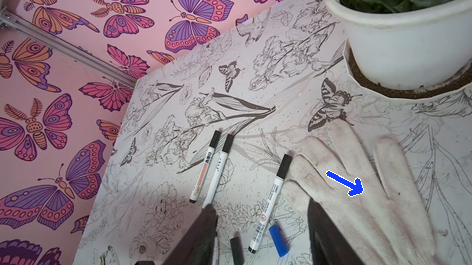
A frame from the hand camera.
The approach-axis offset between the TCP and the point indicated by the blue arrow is 0.10 m.
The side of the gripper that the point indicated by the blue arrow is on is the right.
